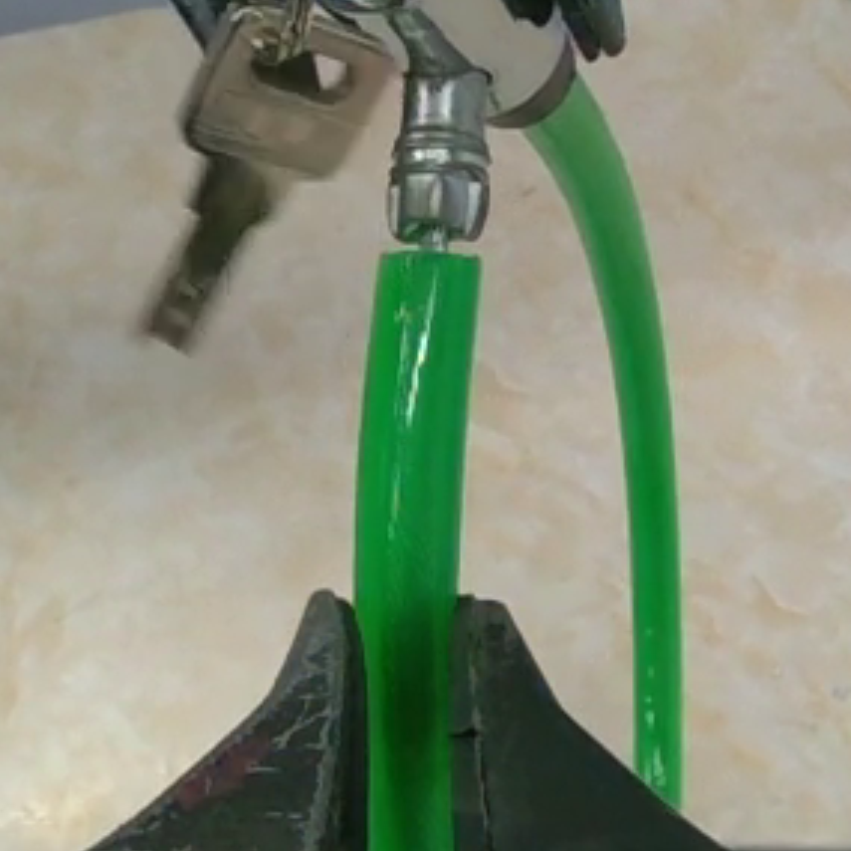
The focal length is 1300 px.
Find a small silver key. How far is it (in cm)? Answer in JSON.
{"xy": [276, 108], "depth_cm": 12.3}
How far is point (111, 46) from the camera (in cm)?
69.3
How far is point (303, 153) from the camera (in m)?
0.127
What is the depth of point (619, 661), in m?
0.480
